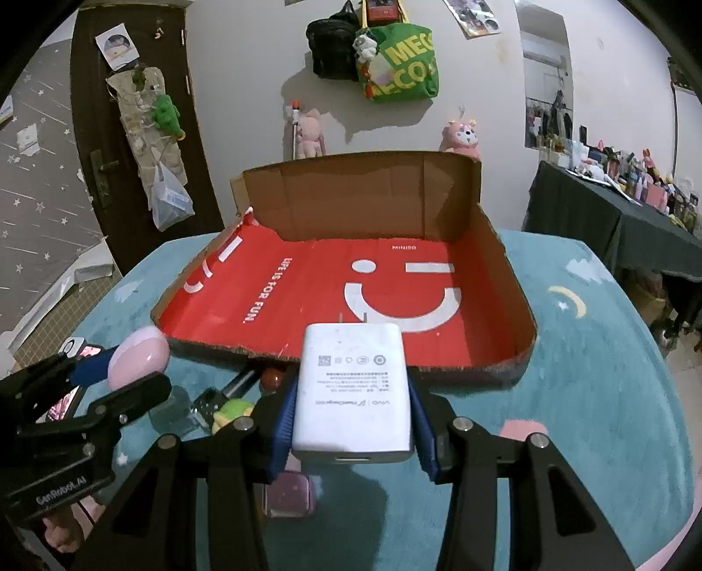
<question>If you spun the picture half a turn, which of the nail polish bottle at (290,492) or the white charger at (356,352) would sit higher in the frame?</question>
<answer>the nail polish bottle</answer>
<question>Zoomed in at the top of this image and scrolling down, which of the nail polish bottle at (290,492) or the white charger at (356,352) comes into view first?</question>
<answer>the white charger</answer>
